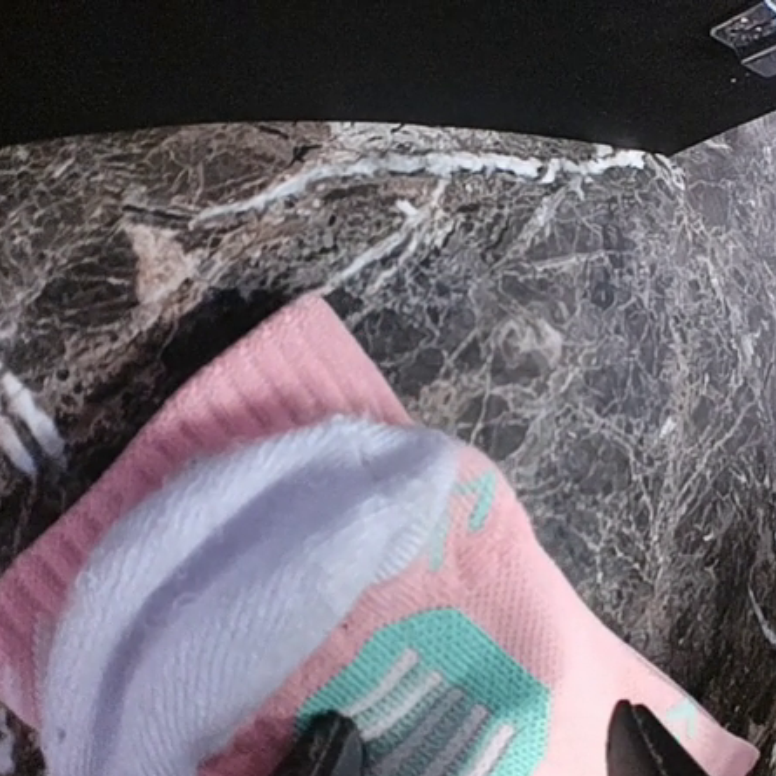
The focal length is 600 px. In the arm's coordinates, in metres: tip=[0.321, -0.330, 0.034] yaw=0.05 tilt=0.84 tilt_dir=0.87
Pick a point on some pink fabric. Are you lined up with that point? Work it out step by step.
Pink fabric: at (297, 374)
Going straight down, the gripper lands at: (452, 719)
Gap right in the picture: about -0.026 m
Gap up in the picture: about 0.060 m
Picture right, in the arm's axes = (cos(yaw), sin(yaw)) = (cos(0.05), sin(0.05)) = (0.999, 0.050)
Picture up, in the arm's axes = (-sin(yaw), cos(yaw)) = (-0.050, 0.999)
Move = gap right * picture right + gap up * picture up = -0.026 * (0.999, 0.050) + 0.060 * (-0.050, 0.999) = (-0.029, 0.059) m
Target = tip + move = (0.321, -0.330) + (-0.029, 0.059) = (0.292, -0.271) m
Distance to move = sqrt((-0.029)^2 + 0.059^2) = 0.066 m
Lined up (within 0.02 m)? 0.066 >= 0.02, so no
